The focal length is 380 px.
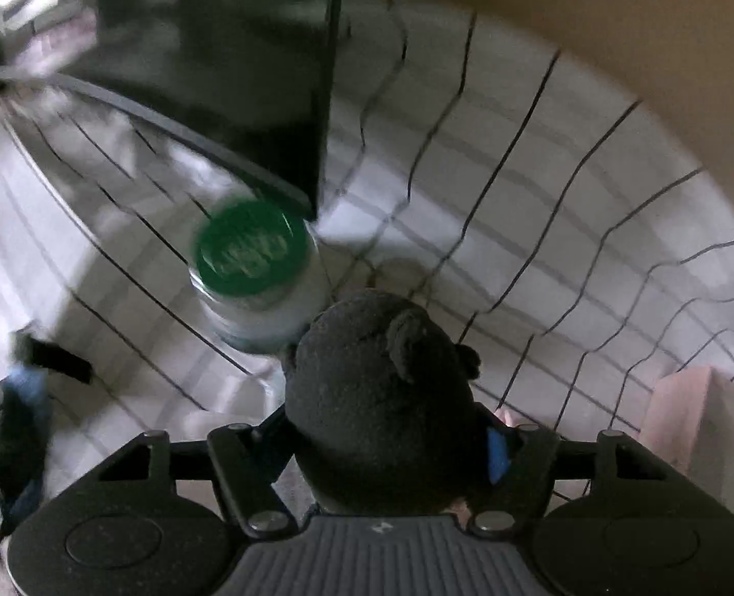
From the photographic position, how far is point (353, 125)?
254 millimetres

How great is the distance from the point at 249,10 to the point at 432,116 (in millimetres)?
147

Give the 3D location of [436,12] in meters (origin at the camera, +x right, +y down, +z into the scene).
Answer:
(0.036, -0.162, 0.169)

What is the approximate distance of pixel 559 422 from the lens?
0.245 m

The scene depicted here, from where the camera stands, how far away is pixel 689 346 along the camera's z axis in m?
0.230

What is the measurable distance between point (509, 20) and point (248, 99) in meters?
0.144

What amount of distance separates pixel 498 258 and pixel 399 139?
4.05 inches

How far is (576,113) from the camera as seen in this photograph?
0.175m

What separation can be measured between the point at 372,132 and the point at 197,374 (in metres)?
0.208

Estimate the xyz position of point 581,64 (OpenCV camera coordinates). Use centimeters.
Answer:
(11.0, -12.6, 15.1)

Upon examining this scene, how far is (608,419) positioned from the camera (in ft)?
0.810

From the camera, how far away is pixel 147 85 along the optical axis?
0.598ft

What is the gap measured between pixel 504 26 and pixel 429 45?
2.03 inches

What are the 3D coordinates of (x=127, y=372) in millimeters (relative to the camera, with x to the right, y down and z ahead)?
(-182, 53, 244)

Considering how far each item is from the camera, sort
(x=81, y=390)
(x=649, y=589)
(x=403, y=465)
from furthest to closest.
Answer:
(x=81, y=390) > (x=403, y=465) > (x=649, y=589)

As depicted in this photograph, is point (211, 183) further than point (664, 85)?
Yes

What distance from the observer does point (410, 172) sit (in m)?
0.246

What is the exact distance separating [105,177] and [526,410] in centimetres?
41.5

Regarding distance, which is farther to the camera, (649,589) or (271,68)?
(271,68)

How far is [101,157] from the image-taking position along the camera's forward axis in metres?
0.296

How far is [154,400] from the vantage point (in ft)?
0.784

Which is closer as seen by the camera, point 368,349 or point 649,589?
point 649,589

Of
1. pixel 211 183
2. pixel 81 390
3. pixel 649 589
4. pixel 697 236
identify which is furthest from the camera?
pixel 211 183
